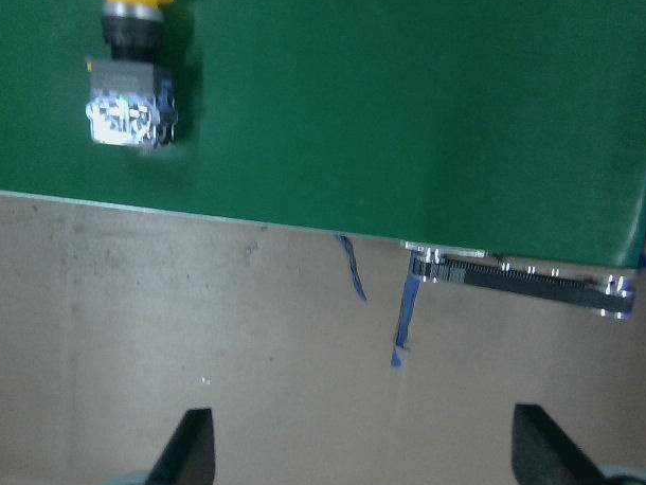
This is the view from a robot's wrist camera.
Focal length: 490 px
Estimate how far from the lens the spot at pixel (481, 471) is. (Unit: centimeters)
Depth: 37.6 centimeters.
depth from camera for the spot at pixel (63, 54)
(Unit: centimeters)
Estimated at 27.0 centimeters.
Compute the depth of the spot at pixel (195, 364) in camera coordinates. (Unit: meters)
About 0.372 meters.
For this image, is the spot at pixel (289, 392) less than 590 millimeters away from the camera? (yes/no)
Yes
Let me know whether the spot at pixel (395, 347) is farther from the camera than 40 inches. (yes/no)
No
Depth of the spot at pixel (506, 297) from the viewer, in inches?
The depth is 13.9 inches.
